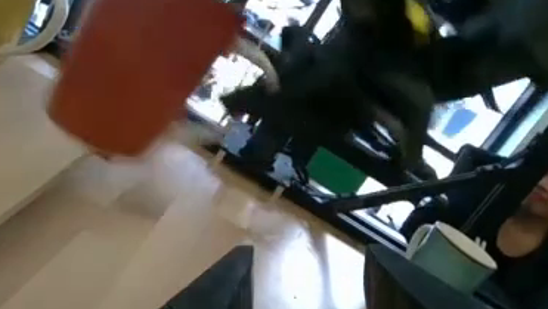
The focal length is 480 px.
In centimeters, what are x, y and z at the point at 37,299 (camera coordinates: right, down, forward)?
(-15.9, 9.7, 31.2)

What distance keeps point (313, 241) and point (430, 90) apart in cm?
38.8

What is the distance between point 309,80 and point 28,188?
21.3 cm

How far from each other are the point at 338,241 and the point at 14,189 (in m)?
0.520

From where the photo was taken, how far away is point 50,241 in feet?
1.211

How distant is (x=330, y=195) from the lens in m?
0.821

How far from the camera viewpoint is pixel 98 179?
494 mm

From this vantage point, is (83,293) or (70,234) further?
(70,234)

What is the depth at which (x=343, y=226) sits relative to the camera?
0.799m

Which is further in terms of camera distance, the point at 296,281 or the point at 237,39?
the point at 296,281

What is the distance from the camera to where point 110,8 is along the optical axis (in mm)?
282

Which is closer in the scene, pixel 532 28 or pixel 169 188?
pixel 532 28

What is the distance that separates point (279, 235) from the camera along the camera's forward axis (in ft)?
2.089

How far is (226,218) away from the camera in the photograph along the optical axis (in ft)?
1.939

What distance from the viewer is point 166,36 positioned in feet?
0.938

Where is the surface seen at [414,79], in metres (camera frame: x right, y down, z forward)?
(0.096, -0.051, 0.333)

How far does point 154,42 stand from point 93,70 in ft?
0.138

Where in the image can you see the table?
(214, 263)
